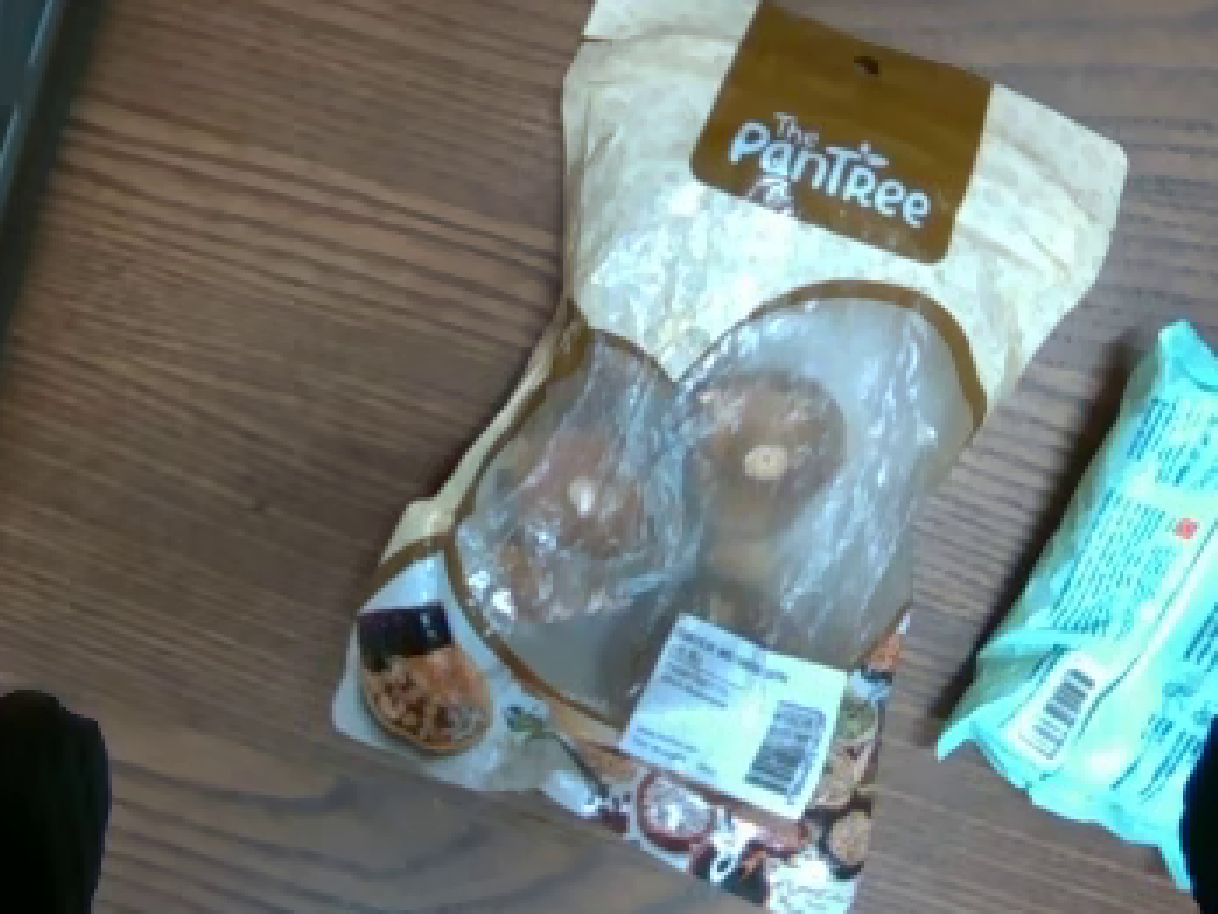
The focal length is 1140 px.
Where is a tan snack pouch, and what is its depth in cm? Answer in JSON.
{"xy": [624, 642], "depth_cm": 28.3}
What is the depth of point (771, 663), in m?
0.279
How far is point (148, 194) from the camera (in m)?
0.323
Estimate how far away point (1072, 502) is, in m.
0.298
